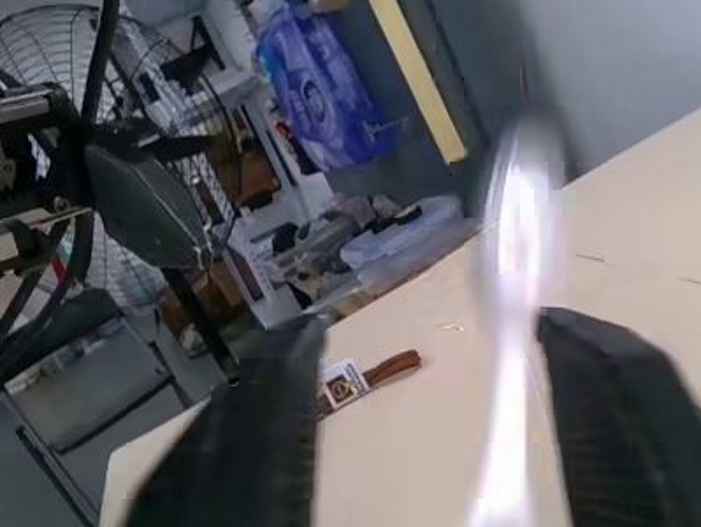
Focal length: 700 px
the short brown strap at (x=375, y=375) camera depth	49 centimetres
lens-to-point (x=13, y=345) distance	24 centimetres
distant one of point (x=304, y=44), point (x=341, y=369)	point (x=304, y=44)
greater camera distance (point (x=424, y=72), point (x=605, y=404))	point (x=424, y=72)
